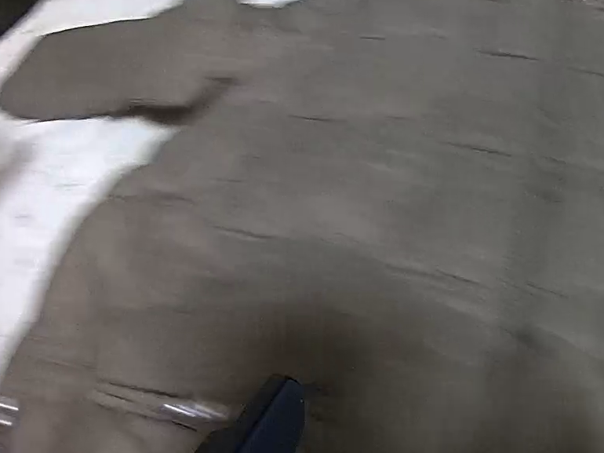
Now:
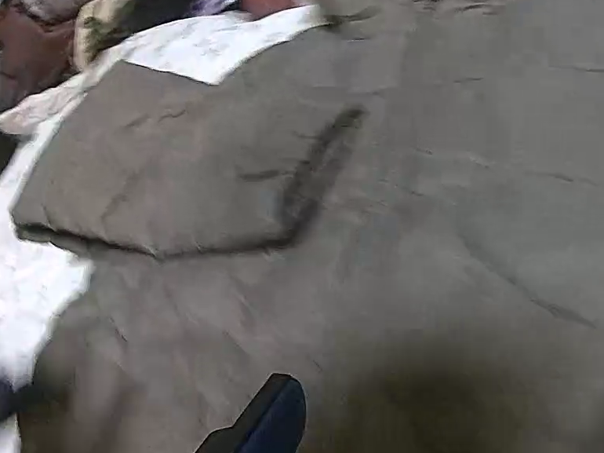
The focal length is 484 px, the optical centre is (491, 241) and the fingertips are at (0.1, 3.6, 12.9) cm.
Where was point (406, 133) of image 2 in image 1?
[544, 105]
